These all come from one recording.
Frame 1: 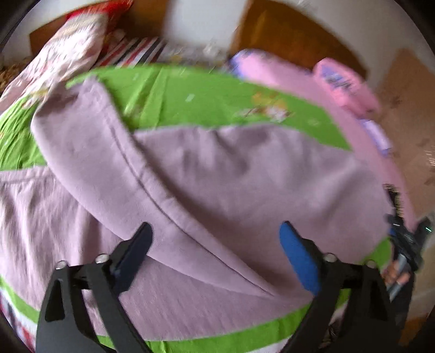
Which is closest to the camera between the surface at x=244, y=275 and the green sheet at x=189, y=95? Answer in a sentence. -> Between the surface at x=244, y=275 and the green sheet at x=189, y=95, the one more in the foreground is the surface at x=244, y=275.
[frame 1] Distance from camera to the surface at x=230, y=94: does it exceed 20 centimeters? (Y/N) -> Y.
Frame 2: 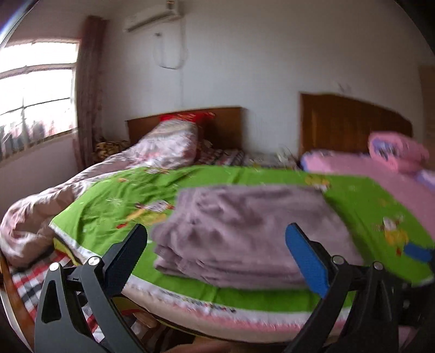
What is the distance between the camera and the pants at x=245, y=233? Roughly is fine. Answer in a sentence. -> The pants at x=245, y=233 appear at a camera distance of 21 centimeters.
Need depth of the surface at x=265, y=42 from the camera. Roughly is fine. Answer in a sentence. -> The surface at x=265, y=42 has a depth from the camera of 126 centimeters.
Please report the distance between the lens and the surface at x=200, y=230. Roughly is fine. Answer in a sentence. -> The surface at x=200, y=230 has a depth from the camera of 22 centimeters.
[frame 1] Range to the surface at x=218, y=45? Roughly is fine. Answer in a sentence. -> Along the camera's viewing axis, the surface at x=218, y=45 is 111 centimeters out.
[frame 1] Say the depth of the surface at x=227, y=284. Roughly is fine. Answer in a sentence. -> The camera's distance to the surface at x=227, y=284 comes out to 16 centimeters.
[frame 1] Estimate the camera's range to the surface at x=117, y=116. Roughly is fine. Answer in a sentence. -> Along the camera's viewing axis, the surface at x=117, y=116 is 22 centimeters out.
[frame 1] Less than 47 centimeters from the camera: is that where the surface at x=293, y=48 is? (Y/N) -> N.
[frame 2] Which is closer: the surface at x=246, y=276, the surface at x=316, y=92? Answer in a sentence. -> Comparing the surface at x=246, y=276 with the surface at x=316, y=92, the nearer to the camera is the surface at x=246, y=276.
